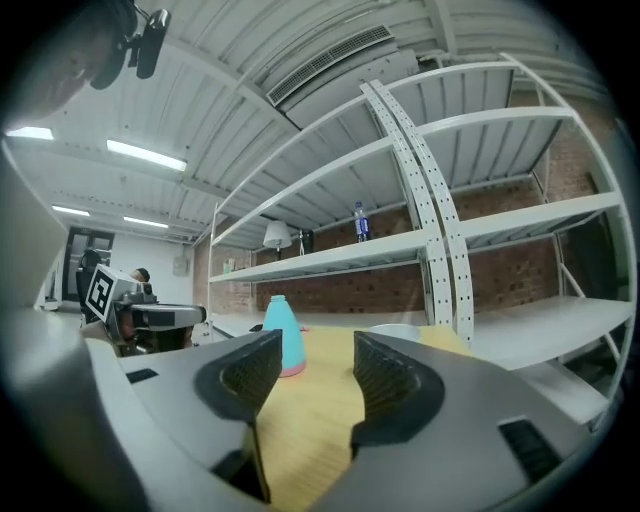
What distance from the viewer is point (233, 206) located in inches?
61.55

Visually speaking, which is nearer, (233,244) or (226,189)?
(233,244)

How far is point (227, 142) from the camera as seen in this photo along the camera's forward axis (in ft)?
5.352

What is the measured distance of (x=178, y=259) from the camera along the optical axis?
4.215 metres

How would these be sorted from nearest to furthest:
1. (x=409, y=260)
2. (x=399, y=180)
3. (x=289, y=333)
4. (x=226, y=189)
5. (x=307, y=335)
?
(x=289, y=333), (x=307, y=335), (x=399, y=180), (x=409, y=260), (x=226, y=189)

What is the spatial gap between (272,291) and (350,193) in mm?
1414

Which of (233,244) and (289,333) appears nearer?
(289,333)

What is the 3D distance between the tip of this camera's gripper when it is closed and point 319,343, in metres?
0.325

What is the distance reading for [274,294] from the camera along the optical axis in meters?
1.749

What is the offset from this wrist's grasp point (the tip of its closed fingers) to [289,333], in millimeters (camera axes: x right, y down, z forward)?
(-41, 80, 140)

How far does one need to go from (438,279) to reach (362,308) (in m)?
0.830

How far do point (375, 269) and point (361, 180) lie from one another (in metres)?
0.647

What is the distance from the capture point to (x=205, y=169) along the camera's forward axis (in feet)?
6.565

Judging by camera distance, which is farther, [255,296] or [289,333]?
[255,296]

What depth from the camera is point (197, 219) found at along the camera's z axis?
354.8 cm

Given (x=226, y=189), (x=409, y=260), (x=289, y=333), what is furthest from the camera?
(x=226, y=189)

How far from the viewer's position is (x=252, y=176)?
1.142 meters

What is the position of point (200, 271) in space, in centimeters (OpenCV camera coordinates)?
(-349.2, 41.8, 388.0)

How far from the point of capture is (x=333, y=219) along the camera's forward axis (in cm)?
125.0

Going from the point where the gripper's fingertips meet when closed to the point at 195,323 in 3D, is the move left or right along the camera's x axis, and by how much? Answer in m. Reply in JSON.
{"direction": "left", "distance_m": 0.158}

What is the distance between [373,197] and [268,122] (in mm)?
1703

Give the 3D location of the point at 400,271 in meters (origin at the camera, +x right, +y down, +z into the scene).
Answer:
(0.594, 0.099, 0.992)

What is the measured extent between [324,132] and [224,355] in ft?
3.819

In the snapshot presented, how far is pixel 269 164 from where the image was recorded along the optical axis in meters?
1.053

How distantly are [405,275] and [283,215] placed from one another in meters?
0.992

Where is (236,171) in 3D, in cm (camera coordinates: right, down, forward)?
(-138.5, -148.6, 222.2)

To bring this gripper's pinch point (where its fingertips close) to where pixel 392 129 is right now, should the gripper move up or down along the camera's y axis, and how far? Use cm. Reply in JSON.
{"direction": "up", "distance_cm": 57.9}
